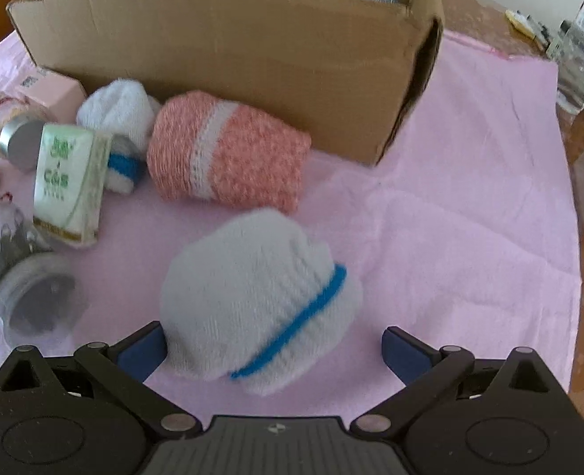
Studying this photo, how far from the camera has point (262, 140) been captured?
0.155m

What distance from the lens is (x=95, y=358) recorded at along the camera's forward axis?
0.074m

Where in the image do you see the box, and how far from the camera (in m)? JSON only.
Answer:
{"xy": [244, 57], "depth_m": 0.143}

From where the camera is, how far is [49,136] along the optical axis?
139 mm

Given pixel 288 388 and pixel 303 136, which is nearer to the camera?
pixel 288 388

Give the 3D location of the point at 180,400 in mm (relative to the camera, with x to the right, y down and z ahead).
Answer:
(-51, 74, 132)

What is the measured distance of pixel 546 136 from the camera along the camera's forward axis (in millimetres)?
228

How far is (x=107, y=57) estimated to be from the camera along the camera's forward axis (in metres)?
0.163

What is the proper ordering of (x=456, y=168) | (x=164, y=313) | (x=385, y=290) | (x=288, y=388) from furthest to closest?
1. (x=456, y=168)
2. (x=385, y=290)
3. (x=288, y=388)
4. (x=164, y=313)

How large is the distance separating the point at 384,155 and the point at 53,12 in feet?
0.752

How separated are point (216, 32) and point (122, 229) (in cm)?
11.6

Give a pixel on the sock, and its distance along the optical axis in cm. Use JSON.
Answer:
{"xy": [259, 306], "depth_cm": 10.8}

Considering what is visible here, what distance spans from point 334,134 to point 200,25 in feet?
0.304

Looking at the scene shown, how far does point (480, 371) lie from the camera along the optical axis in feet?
0.254

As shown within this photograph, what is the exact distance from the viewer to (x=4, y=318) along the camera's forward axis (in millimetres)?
99

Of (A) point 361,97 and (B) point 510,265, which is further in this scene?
(B) point 510,265

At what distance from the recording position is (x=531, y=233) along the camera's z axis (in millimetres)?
181

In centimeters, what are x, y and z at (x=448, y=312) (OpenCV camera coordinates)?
(8.2, 3.8, 15.6)

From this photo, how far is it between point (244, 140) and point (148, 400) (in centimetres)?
12.5
